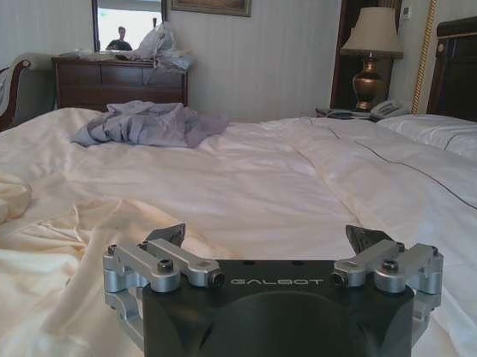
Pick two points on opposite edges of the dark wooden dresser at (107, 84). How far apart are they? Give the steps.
Real size ≈ 113.8 cm
Edges: (56, 82), (187, 89)
Size in the image = √((187 − 56)² + (89 − 82)²) = 131 px
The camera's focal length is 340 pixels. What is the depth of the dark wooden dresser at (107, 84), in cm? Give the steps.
Distance from the camera = focal length × real size / size in the image = 340 × 113.8 / 131 = 295.4 cm
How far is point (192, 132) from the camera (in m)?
1.239
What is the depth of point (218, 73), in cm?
356.5
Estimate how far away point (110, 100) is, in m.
3.023
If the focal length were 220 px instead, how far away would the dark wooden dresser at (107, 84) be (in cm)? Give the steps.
Distance from the camera = focal length × real size / size in the image = 220 × 113.8 / 131 = 191.1 cm
